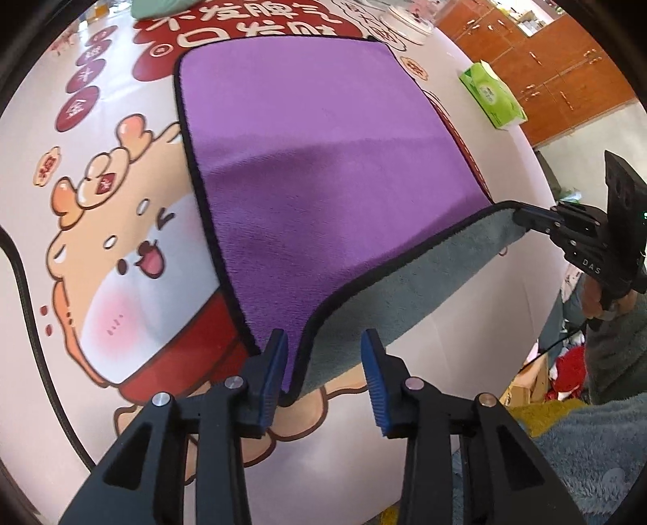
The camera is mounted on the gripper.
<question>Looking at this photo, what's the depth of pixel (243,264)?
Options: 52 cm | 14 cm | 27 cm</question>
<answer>14 cm</answer>
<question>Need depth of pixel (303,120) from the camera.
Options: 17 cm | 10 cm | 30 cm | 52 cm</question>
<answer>17 cm</answer>
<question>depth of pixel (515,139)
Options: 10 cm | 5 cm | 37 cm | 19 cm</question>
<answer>37 cm</answer>
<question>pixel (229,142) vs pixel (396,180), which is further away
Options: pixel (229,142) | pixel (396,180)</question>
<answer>pixel (396,180)</answer>
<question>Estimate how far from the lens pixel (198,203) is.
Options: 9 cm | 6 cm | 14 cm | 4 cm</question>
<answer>14 cm</answer>
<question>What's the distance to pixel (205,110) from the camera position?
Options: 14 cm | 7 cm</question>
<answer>14 cm</answer>
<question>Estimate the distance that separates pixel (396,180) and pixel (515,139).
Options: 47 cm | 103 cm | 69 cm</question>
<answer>47 cm</answer>
